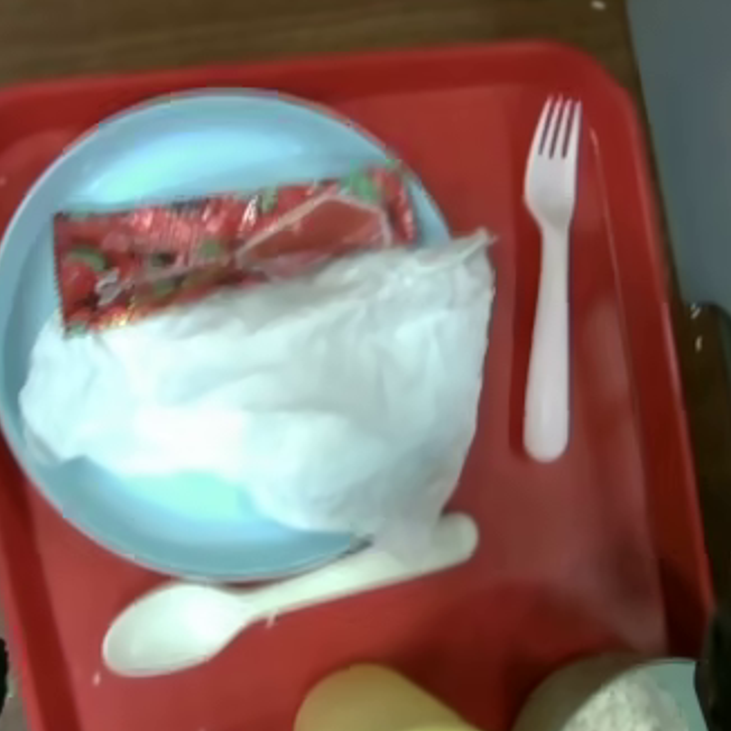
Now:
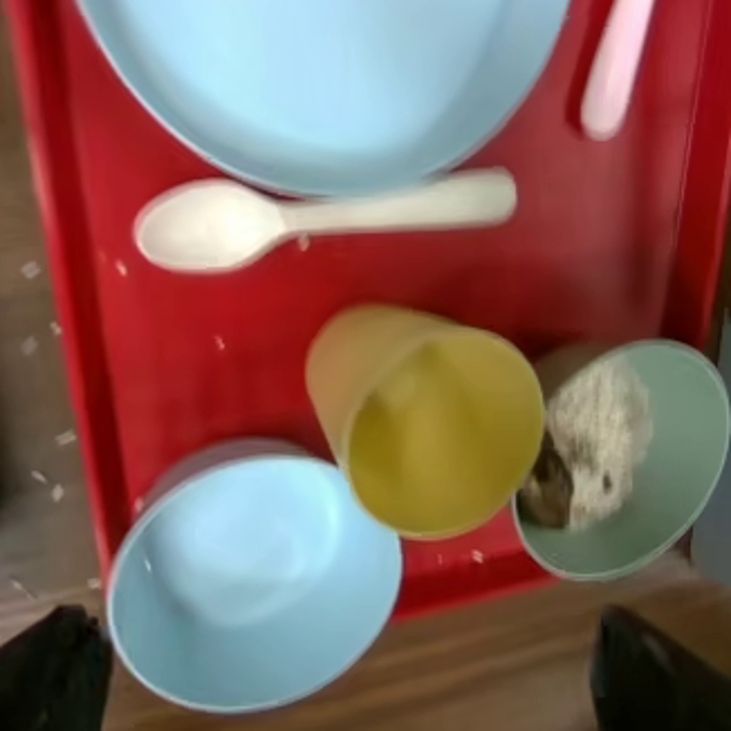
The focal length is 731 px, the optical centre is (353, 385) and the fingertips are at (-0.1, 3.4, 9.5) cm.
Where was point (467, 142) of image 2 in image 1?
[414, 503]
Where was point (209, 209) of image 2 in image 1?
[172, 611]
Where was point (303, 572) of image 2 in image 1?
out of view
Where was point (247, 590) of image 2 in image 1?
out of view
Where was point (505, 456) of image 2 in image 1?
out of view
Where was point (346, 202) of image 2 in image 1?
[308, 577]
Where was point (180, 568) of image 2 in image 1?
out of view
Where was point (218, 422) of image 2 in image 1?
out of view
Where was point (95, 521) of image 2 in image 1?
out of view
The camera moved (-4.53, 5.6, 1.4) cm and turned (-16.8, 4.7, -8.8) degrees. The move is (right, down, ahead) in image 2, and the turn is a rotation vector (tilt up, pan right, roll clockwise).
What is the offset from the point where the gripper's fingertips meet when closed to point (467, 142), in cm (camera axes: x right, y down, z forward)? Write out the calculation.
Match in image 1: (414, 503)
Lens distortion: small
Without the rotation = (414, 503) rotated by (16.8, -4.7, 8.8) degrees = (351, 291)
Disparity in y = 291 − 142 = 149 px
Pixels from centre = 291 − 385 = -94 px
Depth = (focal length × move down − pixels from centre × move ahead) / disparity = (731 × 5.6 − (-94) × 1.4) / 149 = (4093.6 − (-131.6)) / 149 = 4225.2 / 149 = 28.4 cm
Right of the camera = (x − centre x) × depth / focal length = (467 − 353) × 28.4 / 731 = 4.4 cm
Down from the camera = (y − centre y) × depth / focal length = (142 − 385) × 28.4 / 731 = -9.4 cm
Offset = (right, down, depth) − fingertips = (4.4, -9.4, 28.4) − (-0.1, 3.4, 9.5) = (4.5, -12.8, 18.9) cm
Would the fingertips close on that exact spot? no
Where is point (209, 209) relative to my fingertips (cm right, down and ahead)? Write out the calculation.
Match in image 1: (172, 611)
Lens distortion: small
Without the rotation = (172, 611) rotated by (16.8, -4.7, 8.8) degrees = (99, 359)
Disparity in y = 359 − 209 = 150 px
Pixels from centre = 359 − 385 = -26 px
Depth = (focal length × move down − pixels from centre × move ahead) / disparity = (731 × 5.6 − (-26) × 1.4) / 150 = (4093.6 − (-36.4)) / 150 = 4130 / 150 = 27.5 cm
Right of the camera = (x − centre x) × depth / focal length = (209 − 353) × 27.5 / 731 = -5.4 cm
Down from the camera = (y − centre y) × depth / focal length = (209 − 385) × 27.5 / 731 = -6.6 cm
Offset = (right, down, depth) − fingertips = (-5.4, -6.6, 27.5) − (-0.1, 3.4, 9.5) = (-5.3, -10.0, 18.0) cm
Would the fingertips close on that exact spot? no
